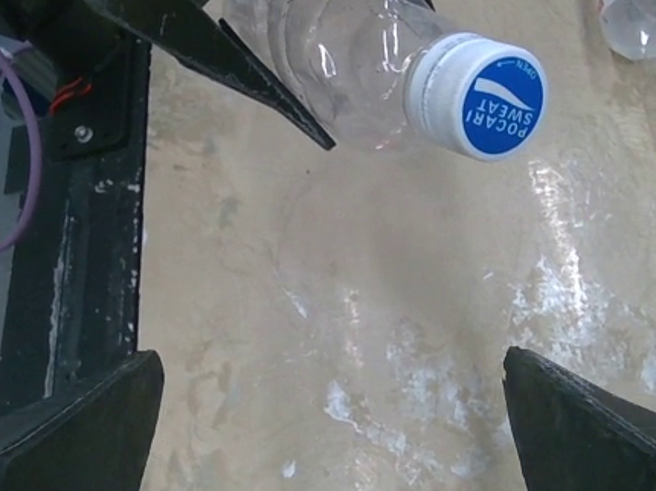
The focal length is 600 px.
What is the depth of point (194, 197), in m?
0.43
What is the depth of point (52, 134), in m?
0.49
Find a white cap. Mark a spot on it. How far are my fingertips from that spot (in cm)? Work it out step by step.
Where the fingertips would meet: pixel (329, 363), depth ~ 14.9 cm
White cap: pixel (478, 90), depth ~ 14.9 cm
Forward = object depth - fingertip depth = 14.9 - 14.9 = 0.0 cm
Right of the fingertips ~ 3.7 cm
Down from the fingertips ~ -6.8 cm
Total distance = sqrt(forward**2 + right**2 + down**2) = sqrt(0.0**2 + 3.7**2 + (-6.8)**2) = 7.7 cm
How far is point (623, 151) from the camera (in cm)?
34.8
